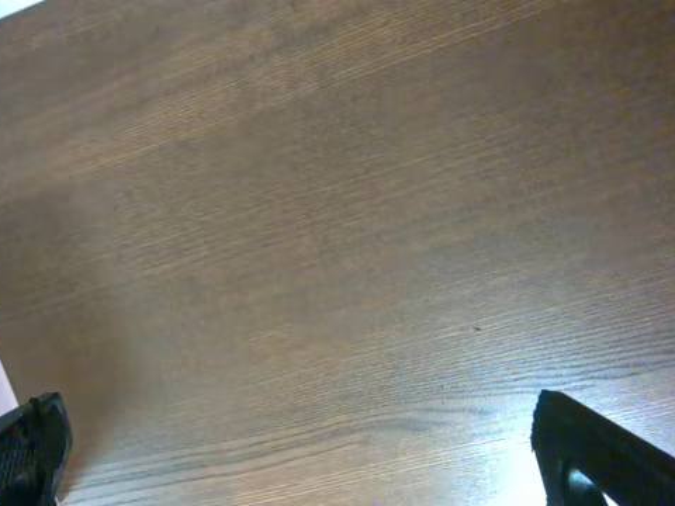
<question>Determine whether the surface at x=380, y=138 is located at a distance greater than 20 centimetres from the camera.
(A) No
(B) Yes</question>
<answer>B</answer>
<question>Could you tell me how far apart the surface at x=170, y=177 and the surface at x=533, y=390 really are?
(A) 127.5 centimetres
(B) 32.4 centimetres
(C) 64.3 centimetres</question>
<answer>B</answer>
<question>What is the distance between the camera and the surface at x=533, y=390?
(A) 12.6 centimetres
(B) 35.6 centimetres
(C) 7.5 centimetres
(D) 21.2 centimetres</question>
<answer>B</answer>
<question>What's the distance to the surface at x=611, y=406 from the camera position?
(A) 8.4 centimetres
(B) 17.2 centimetres
(C) 35.6 centimetres</question>
<answer>C</answer>
<question>Range to the surface at x=674, y=277?
(A) 35.2 centimetres
(B) 20.2 centimetres</question>
<answer>A</answer>
<question>distance the surface at x=222, y=141 and the surface at x=674, y=277
(A) 34.8 centimetres
(B) 72.2 centimetres
(C) 16.8 centimetres</question>
<answer>A</answer>
<question>What distance separates the surface at x=453, y=336 from the camera?
(A) 35.6 centimetres
(B) 16.2 centimetres</question>
<answer>A</answer>
